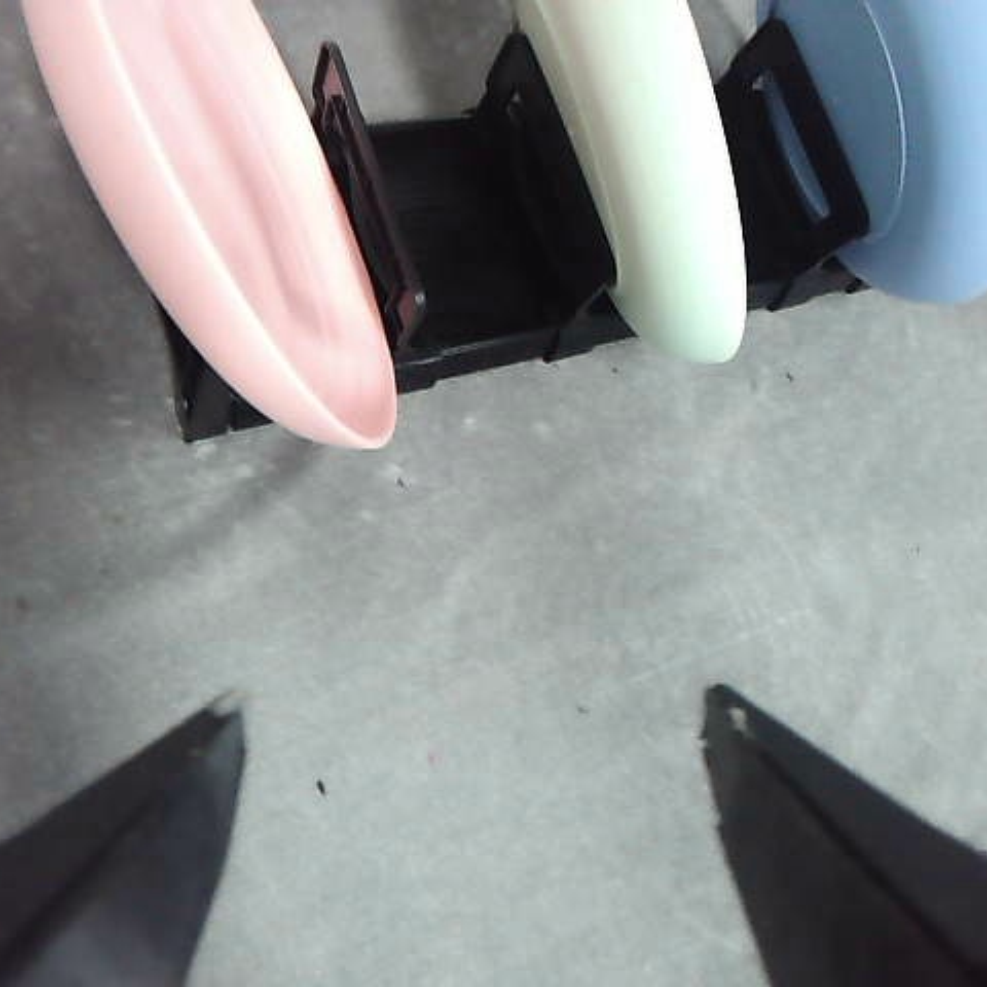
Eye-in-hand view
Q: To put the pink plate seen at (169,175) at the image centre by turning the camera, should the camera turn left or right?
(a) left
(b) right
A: a
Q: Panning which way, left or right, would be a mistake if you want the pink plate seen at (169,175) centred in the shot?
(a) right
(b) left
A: a
